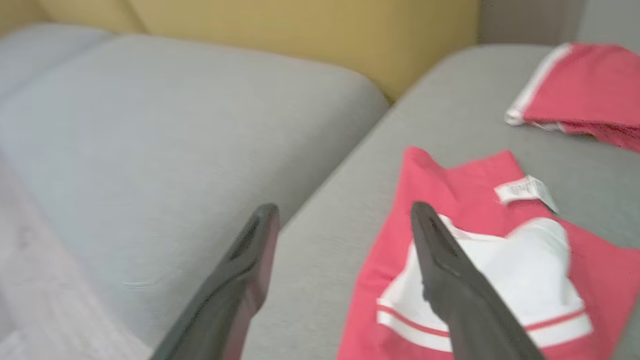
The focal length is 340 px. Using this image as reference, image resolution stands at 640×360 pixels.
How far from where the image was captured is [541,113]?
0.386 metres

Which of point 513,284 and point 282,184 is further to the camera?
point 282,184

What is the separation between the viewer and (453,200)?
33.3cm

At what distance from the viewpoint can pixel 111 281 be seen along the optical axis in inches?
19.62

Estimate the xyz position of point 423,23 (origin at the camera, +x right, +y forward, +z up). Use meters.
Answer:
(0.185, 0.595, 0.281)

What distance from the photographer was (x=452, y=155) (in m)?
0.412

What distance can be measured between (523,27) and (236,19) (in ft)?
2.349

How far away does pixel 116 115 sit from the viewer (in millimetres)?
821

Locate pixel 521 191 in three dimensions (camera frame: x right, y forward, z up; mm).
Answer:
(197, 317, -12)

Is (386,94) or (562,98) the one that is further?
(386,94)

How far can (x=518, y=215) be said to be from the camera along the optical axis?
0.304 m

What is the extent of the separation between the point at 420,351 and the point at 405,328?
0.71 inches

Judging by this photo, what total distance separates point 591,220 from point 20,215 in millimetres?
1858

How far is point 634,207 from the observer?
28.8 centimetres

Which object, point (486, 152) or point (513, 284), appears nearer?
point (513, 284)

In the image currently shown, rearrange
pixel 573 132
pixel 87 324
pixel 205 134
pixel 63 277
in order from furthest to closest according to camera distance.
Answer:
pixel 63 277 > pixel 87 324 > pixel 205 134 > pixel 573 132

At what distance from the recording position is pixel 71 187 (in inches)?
24.79

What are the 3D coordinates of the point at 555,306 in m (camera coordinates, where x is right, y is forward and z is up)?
(0.155, 0.208, -0.083)

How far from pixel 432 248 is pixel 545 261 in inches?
7.75

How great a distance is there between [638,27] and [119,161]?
4.030 ft

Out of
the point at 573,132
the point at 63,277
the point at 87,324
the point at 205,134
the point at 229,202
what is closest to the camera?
the point at 573,132

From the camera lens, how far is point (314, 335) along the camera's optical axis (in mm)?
298

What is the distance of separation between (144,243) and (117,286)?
0.225 ft
